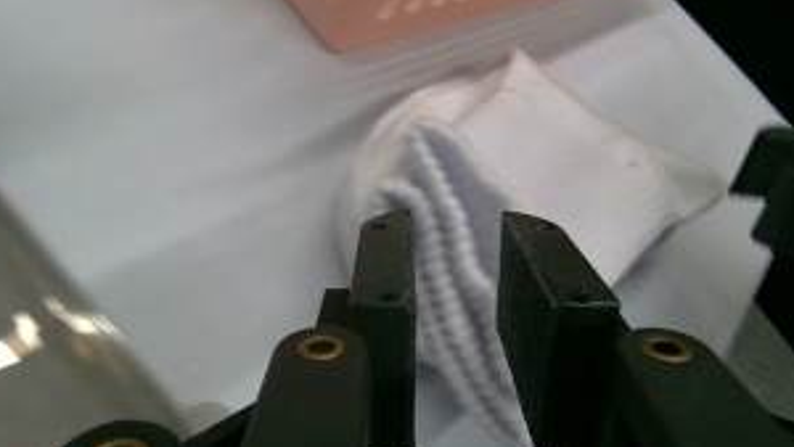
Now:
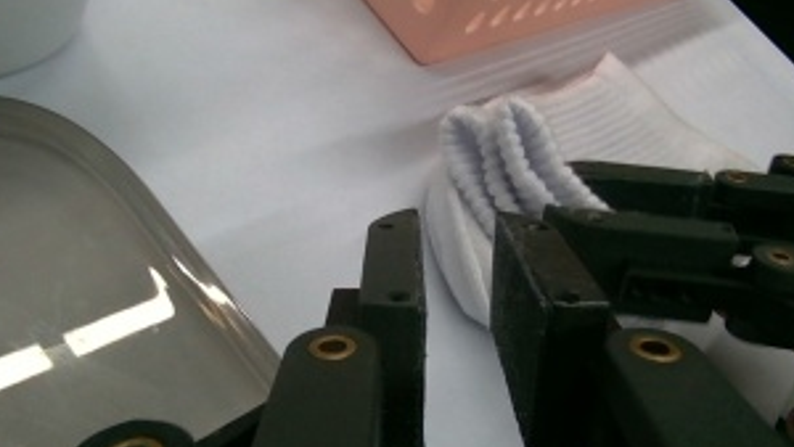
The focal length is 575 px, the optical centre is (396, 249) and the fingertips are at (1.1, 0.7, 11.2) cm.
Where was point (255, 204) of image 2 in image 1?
[137, 211]
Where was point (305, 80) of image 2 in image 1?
[201, 69]
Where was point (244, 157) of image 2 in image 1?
[126, 156]
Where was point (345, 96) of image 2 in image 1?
[247, 87]
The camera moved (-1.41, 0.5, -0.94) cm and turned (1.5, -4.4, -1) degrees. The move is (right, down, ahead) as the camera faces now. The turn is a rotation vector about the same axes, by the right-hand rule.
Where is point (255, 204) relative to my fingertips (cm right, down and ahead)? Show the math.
In image 1: (137, 211)
Lens distortion: small
Without the rotation = (137, 211) rotated by (-1.5, 4.4, 1) degrees = (189, 223)
Shift in x = 189 - 255 = -66 px
Pixels from centre = 189 - 396 = -207 px
Depth = (focal length * move right - pixels from centre * move ahead) / shift = (575 * (-1.41) - (-207) * (-0.94)) / (-66) = (-810.75 - 194.58) / (-66) = -1005.33 / (-66) = 15.2 cm
Right of the camera = (x - centre x) * depth / focal length = (255 - 396) * 15.2 / 575 = -3.7 cm
Down from the camera = (y - centre y) * depth / focal length = (204 - 249) * 15.2 / 575 = -1.2 cm
From the fingertips = (right, down, depth) - fingertips = (-3.7, -1.2, 15.2) - (1.1, 0.7, 11.2) = (-4.8, -1.9, 4.0) cm
Between the fingers? no
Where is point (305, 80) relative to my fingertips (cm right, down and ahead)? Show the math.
In image 1: (201, 69)
Lens distortion: small
Without the rotation = (201, 69) rotated by (-1.5, 4.4, 1) degrees = (253, 86)
Shift in x = 253 - 305 = -52 px
Pixels from centre = 253 - 396 = -143 px
Depth = (focal length * move right - pixels from centre * move ahead) / shift = (575 * (-1.41) - (-143) * (-0.94)) / (-52) = (-810.75 - 134.42) / (-52) = -945.17 / (-52) = 18.2 cm
Right of the camera = (x - centre x) * depth / focal length = (305 - 396) * 18.2 / 575 = -2.9 cm
Down from the camera = (y - centre y) * depth / focal length = (80 - 249) * 18.2 / 575 = -5.3 cm
From the fingertips = (right, down, depth) - fingertips = (-2.9, -5.3, 18.2) - (1.1, 0.7, 11.2) = (-4.0, -6.0, 7.0) cm
Between the fingers? no
